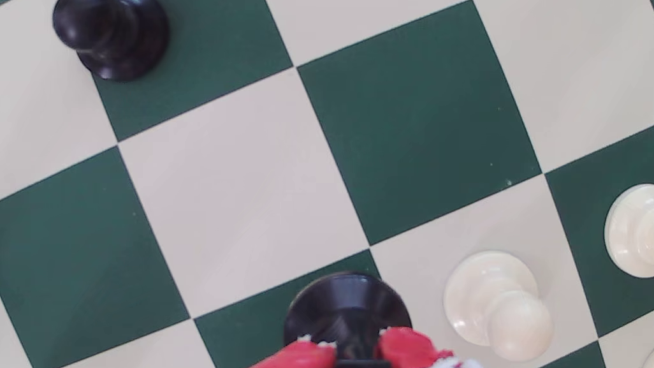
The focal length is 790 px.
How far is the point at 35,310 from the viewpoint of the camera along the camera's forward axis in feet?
0.50

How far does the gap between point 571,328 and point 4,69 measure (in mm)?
128

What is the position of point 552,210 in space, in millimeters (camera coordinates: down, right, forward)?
(5, 45, 151)

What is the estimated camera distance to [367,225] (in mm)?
151

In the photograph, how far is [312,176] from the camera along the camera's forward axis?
0.493ft

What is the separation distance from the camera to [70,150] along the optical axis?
149 mm

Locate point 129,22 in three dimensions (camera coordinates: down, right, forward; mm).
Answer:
(-29, -35, 135)

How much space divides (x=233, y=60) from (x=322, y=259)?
4.2cm

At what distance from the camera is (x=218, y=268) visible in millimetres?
151

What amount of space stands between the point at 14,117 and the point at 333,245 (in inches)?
2.73

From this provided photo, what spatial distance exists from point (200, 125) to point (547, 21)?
0.07 metres

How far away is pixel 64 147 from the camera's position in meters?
0.15

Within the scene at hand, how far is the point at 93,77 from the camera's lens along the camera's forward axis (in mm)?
149

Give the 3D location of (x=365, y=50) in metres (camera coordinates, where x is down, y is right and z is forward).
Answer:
(-0.026, 0.007, 0.149)

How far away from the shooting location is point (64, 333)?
0.498ft

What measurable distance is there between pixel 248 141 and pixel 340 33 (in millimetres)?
27

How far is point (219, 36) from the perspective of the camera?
148 millimetres

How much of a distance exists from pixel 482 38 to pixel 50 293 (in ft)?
0.33
